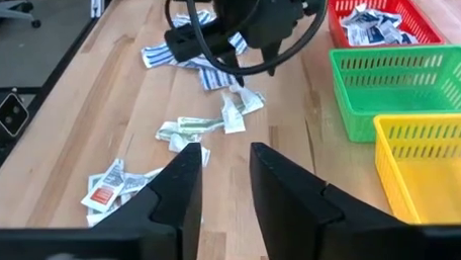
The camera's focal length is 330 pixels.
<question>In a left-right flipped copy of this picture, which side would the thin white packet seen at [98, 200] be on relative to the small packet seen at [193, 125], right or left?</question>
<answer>Right</answer>
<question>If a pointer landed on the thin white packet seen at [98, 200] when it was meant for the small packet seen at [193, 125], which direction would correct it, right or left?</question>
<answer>Right</answer>
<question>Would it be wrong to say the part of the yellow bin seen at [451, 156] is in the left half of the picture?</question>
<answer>Yes</answer>
